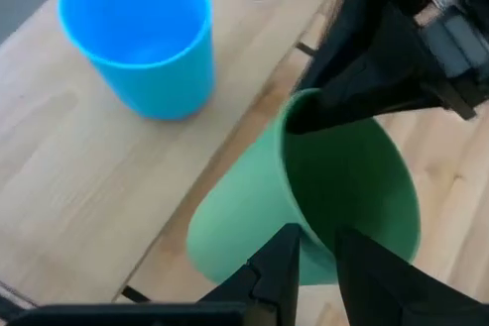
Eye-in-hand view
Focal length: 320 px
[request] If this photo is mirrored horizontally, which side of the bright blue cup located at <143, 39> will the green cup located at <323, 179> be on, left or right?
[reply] left
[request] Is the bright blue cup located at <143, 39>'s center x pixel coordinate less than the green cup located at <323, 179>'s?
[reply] yes
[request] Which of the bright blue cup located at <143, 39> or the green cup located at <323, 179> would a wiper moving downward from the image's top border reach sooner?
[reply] the bright blue cup
